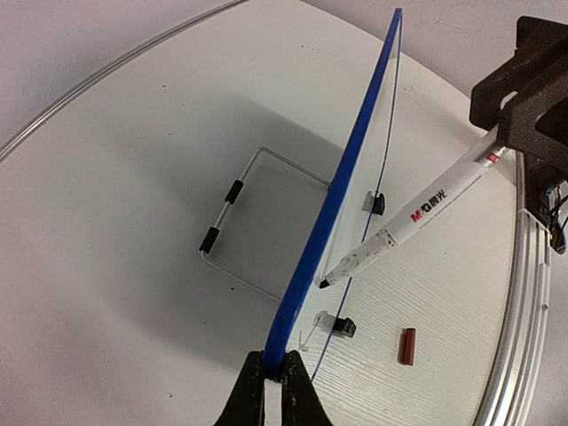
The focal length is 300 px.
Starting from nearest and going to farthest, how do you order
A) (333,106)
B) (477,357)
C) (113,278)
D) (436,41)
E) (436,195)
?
(436,195)
(113,278)
(477,357)
(333,106)
(436,41)

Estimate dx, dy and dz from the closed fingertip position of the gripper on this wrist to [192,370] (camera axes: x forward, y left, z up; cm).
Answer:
(15.3, 7.9, -10.0)

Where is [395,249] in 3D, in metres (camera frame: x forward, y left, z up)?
(0.348, -0.145, -0.051)

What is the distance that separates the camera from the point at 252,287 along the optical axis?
11.69 inches

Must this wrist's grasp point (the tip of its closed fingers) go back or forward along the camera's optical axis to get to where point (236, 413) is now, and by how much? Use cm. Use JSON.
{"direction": "back", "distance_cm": 3.4}

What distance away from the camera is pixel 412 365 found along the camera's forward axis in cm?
28.0

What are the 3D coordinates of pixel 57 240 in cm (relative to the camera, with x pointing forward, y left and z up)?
(27.5, 24.4, -3.6)

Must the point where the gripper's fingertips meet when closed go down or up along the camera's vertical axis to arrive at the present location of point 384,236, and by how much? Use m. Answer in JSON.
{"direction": "up", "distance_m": 0.041}

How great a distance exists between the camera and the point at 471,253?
0.370 m

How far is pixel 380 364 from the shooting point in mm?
279

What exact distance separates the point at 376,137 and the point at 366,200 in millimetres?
122

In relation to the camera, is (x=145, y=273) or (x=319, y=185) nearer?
(x=145, y=273)

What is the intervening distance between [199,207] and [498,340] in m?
0.435

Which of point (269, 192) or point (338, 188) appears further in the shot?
point (269, 192)

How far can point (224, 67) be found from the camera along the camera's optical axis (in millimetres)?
452

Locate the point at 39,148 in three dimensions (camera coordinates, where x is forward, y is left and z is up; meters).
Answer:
(0.322, 0.325, 0.081)

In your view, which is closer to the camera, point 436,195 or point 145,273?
point 436,195

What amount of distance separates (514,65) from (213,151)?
33.1 cm

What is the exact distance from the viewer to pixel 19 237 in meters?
0.264

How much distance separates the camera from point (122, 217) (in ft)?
0.998

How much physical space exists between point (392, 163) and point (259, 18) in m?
0.420

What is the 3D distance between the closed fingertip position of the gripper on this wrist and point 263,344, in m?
0.195

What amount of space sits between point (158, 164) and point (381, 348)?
1.083ft

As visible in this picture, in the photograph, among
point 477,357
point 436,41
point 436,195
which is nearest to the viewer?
point 436,195

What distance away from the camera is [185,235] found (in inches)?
12.17

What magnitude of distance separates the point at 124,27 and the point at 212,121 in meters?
0.262

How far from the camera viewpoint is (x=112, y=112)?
36.9 centimetres
